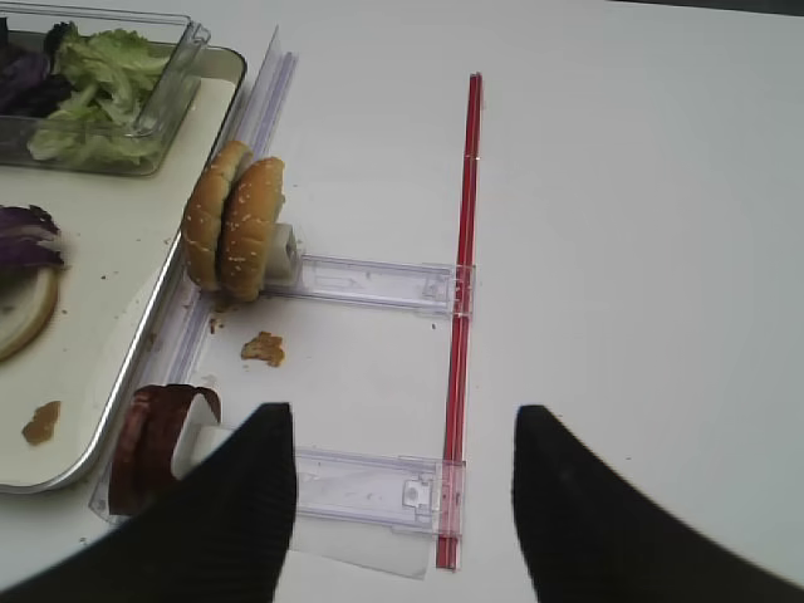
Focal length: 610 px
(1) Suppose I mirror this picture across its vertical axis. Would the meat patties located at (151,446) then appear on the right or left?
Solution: right
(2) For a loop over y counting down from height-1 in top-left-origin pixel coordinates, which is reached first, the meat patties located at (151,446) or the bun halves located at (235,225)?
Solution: the meat patties
